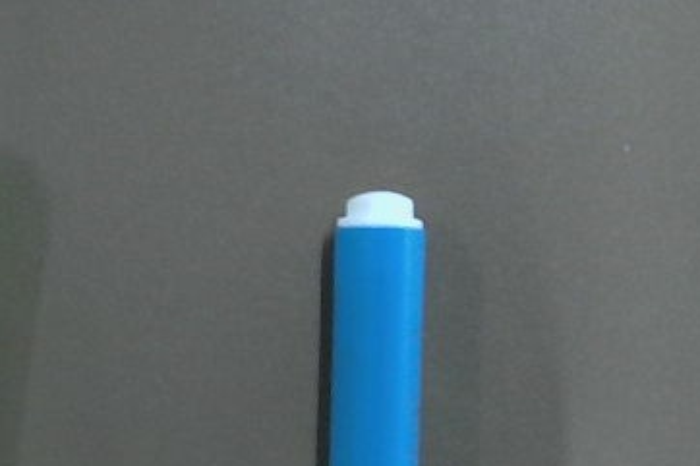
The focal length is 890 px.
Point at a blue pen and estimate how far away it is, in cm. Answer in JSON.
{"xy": [374, 457], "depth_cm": 14.6}
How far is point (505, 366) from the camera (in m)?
0.16
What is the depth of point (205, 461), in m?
0.16
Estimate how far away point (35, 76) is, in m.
0.16
